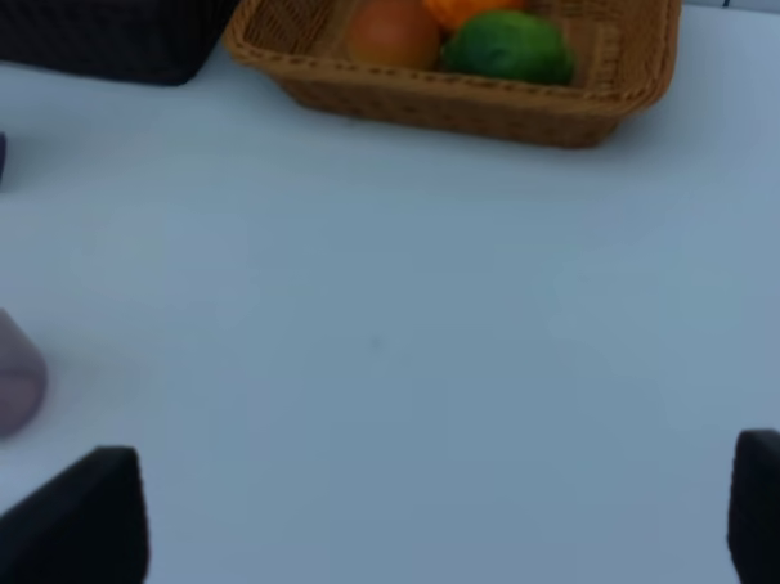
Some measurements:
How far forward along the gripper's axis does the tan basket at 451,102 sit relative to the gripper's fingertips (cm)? 42.1cm
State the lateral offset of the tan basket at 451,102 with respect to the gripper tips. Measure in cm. right 3.4cm
